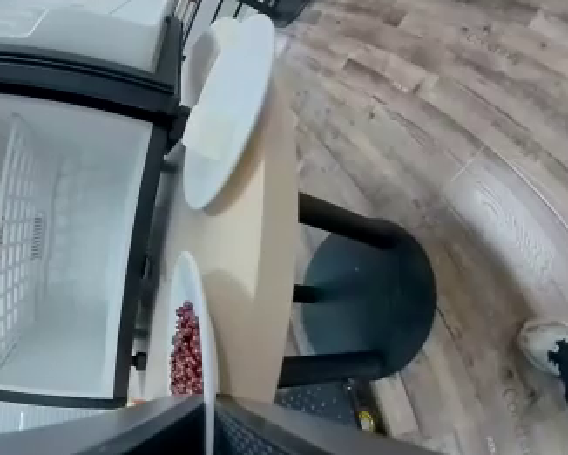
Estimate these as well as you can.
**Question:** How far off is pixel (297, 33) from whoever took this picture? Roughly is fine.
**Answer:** About 1585 millimeters

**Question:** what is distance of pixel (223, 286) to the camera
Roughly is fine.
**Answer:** About 151 millimeters

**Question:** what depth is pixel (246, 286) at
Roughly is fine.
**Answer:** About 132 millimeters

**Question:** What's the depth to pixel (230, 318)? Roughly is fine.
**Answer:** About 138 millimeters

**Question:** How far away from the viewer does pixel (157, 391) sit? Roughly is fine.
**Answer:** About 245 millimeters

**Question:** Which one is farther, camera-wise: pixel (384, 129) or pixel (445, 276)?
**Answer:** Pixel (384, 129)

